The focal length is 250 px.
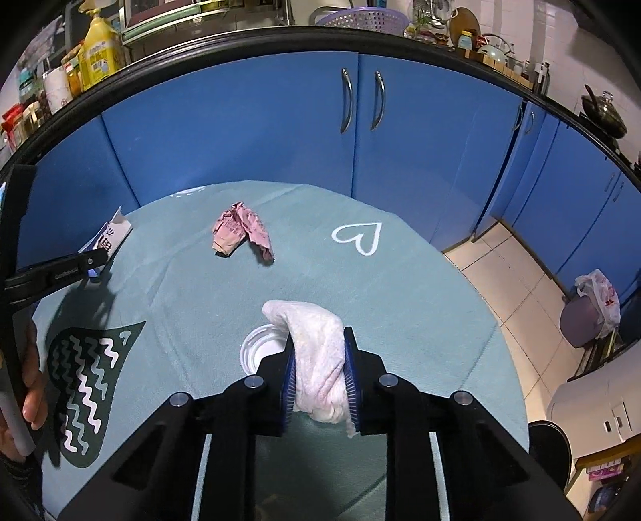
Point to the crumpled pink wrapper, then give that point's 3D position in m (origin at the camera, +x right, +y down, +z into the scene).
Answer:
[242, 233], at (-0.068, -0.035, 0.210)

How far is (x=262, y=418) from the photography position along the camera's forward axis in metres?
0.06

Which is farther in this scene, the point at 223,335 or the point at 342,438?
the point at 223,335

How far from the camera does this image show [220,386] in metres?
0.14

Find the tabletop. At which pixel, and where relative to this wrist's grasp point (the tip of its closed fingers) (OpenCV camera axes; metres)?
(401, 301), offset (0.059, -0.015, 0.045)

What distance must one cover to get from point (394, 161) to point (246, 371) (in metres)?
0.49

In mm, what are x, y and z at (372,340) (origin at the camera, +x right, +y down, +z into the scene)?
(35, 45, 156)

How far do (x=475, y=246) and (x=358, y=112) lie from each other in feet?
3.24

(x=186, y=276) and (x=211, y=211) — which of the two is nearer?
(x=186, y=276)

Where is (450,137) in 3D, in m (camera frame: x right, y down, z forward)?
(0.323, -0.333, 0.480)

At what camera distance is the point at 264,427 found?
61mm

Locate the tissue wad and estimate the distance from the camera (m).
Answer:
(317, 353), 0.105 m

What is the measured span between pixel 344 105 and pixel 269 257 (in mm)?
294

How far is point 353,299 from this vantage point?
0.580ft

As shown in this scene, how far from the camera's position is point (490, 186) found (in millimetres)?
774

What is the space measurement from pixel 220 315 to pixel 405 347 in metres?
0.13

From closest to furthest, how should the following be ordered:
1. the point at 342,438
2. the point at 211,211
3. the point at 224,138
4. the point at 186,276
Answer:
the point at 342,438 < the point at 186,276 < the point at 211,211 < the point at 224,138

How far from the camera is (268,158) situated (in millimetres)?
344

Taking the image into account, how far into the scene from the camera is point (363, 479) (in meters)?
0.10

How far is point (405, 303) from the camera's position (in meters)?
0.17
